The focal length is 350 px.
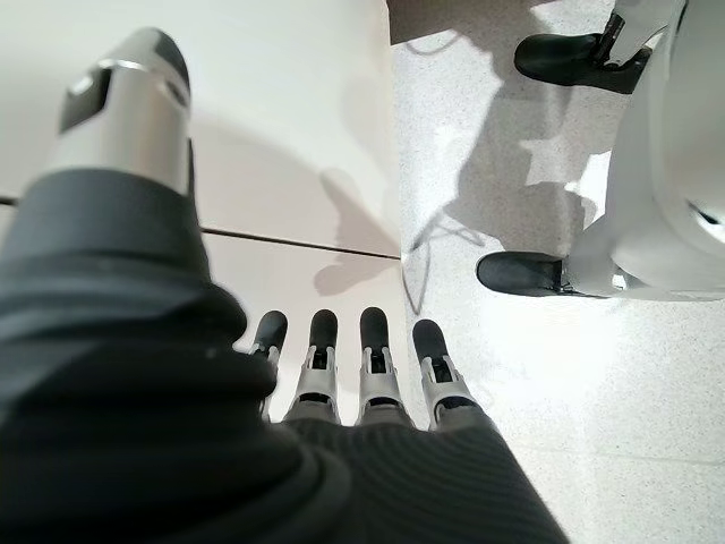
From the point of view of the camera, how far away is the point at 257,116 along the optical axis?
0.212m

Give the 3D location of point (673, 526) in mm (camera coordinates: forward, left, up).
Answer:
(481, -446, -367)

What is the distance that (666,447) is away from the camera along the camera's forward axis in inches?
19.61

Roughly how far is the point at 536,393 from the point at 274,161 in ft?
1.783

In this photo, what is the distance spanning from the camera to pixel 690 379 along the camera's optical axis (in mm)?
503

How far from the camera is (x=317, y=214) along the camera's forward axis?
27.9cm

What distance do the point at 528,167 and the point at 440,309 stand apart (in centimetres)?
26.9

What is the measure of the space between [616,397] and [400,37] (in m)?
0.676

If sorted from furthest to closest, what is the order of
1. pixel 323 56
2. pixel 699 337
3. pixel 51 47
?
pixel 699 337
pixel 323 56
pixel 51 47

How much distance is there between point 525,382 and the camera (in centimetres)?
55.6

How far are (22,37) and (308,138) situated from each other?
0.597 ft

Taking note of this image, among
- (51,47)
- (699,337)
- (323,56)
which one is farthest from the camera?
(699,337)

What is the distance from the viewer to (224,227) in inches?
7.03

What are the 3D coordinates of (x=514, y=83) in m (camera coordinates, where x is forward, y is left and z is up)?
(0.594, -0.288, 0.276)

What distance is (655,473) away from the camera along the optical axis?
497mm

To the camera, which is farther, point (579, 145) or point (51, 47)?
point (579, 145)

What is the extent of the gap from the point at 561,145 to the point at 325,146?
1.483 ft

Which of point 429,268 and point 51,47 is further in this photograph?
point 429,268

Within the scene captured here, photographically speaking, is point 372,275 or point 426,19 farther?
point 426,19

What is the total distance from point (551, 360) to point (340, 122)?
1.575 ft

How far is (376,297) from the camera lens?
15.90 inches

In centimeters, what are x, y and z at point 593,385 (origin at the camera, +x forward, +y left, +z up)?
(53.2, -37.0, -19.6)

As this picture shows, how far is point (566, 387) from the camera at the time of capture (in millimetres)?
540
